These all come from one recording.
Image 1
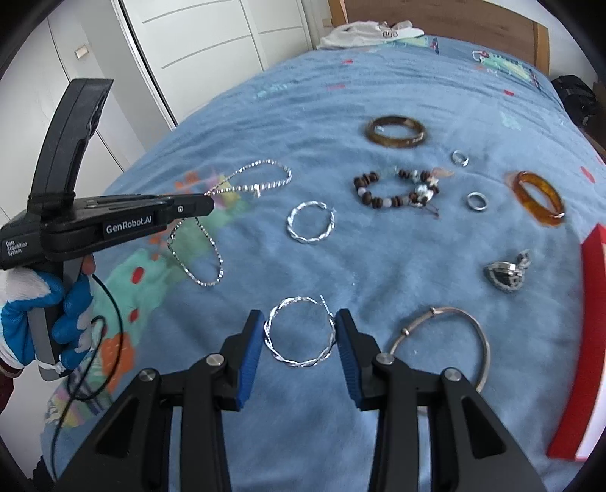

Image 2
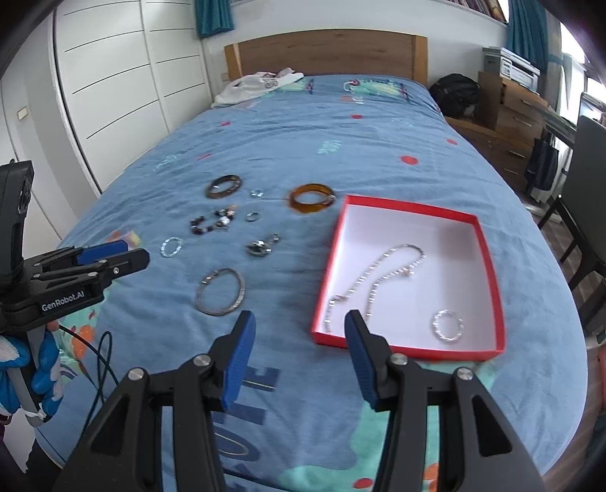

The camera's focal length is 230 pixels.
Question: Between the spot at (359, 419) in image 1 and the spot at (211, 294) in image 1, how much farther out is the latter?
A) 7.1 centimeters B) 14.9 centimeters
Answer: A)

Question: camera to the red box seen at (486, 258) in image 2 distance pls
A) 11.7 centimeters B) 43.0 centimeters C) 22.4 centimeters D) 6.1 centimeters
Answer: C)

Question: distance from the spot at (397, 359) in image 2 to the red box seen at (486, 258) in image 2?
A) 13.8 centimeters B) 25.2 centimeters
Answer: B)

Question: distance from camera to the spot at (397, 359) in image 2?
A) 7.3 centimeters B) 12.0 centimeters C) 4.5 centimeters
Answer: A)

